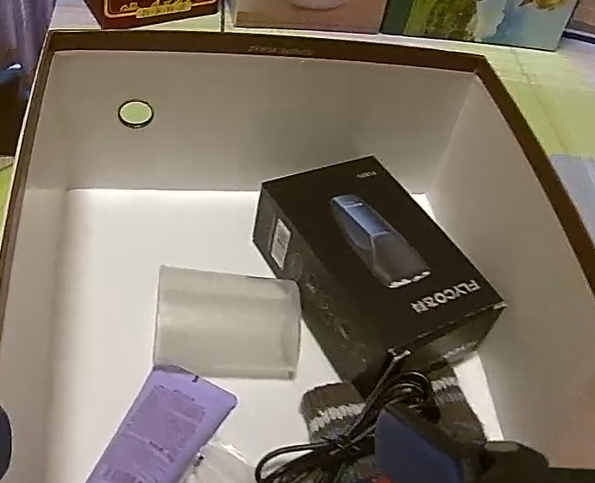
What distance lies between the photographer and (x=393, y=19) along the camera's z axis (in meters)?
0.546

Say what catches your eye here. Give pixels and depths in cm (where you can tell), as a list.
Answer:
- open storage box (514, 115): 32.2 cm
- purple tube (147, 464): 25.7 cm
- cable (332, 451)

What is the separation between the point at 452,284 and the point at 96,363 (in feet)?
0.597

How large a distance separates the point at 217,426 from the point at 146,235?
0.127 meters

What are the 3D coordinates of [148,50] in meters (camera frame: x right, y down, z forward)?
(-0.074, -0.098, 0.312)

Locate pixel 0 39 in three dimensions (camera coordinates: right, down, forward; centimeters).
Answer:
(-72.8, -51.7, 143.3)

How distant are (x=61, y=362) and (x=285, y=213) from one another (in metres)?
0.137

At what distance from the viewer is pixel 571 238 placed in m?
0.275

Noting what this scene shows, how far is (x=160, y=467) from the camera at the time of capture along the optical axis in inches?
10.20

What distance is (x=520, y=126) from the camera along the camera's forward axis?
318mm

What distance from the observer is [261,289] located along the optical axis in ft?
1.063

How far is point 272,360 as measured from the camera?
1.017ft

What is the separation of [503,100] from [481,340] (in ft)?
0.419

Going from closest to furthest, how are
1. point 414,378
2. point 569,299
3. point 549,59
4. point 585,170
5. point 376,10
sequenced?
point 569,299
point 414,378
point 585,170
point 376,10
point 549,59

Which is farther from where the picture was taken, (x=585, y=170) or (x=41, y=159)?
(x=585, y=170)

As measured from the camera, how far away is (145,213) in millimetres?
374

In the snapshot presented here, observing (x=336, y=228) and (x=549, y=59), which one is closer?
(x=336, y=228)

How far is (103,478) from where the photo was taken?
245 mm
